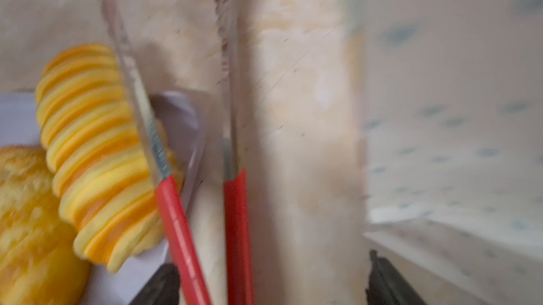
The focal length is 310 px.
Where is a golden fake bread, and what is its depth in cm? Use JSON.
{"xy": [104, 189], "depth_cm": 16.3}
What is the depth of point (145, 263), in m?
0.18
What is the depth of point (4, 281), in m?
0.17
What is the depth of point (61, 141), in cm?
17.9
